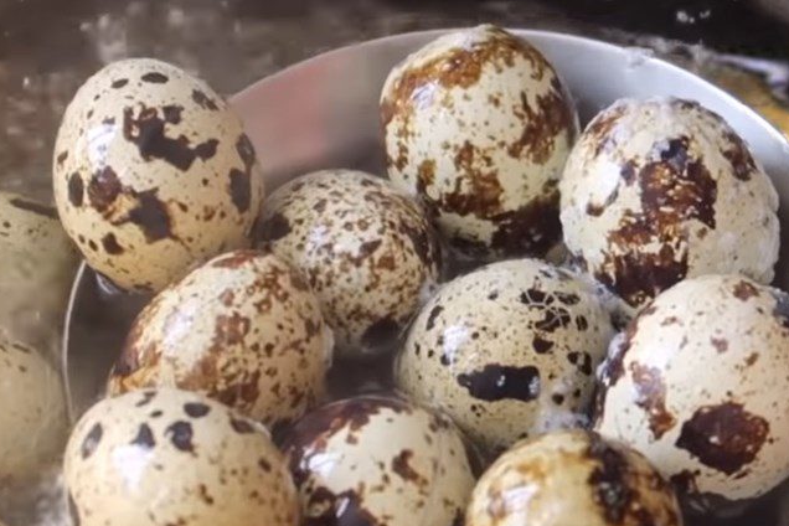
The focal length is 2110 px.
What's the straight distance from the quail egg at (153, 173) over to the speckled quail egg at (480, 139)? 4.5 cm
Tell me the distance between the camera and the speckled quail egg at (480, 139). 28.6 cm
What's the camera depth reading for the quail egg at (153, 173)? 27.4 cm
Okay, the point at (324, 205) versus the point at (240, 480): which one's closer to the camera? The point at (240, 480)
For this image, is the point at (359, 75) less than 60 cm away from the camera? Yes
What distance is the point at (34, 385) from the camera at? 27.5 cm
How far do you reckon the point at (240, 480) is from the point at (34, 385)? 4.9 cm
